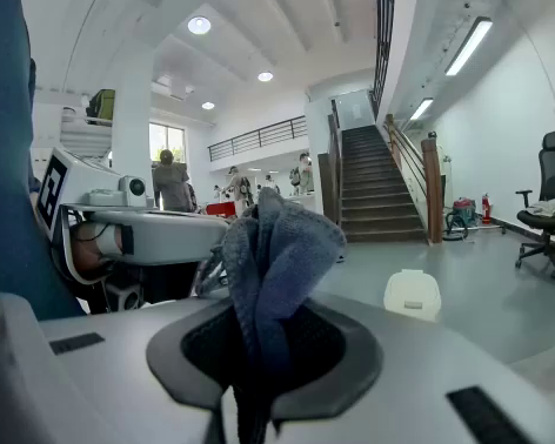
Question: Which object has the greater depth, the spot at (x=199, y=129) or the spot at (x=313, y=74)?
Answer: spot at (x=199, y=129)

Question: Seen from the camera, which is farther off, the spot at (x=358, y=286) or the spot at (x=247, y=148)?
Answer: spot at (x=247, y=148)

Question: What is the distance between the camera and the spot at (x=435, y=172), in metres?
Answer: 1.66

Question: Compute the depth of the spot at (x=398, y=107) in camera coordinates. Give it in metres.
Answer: 2.83

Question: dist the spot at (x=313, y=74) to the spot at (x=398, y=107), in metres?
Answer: 4.09

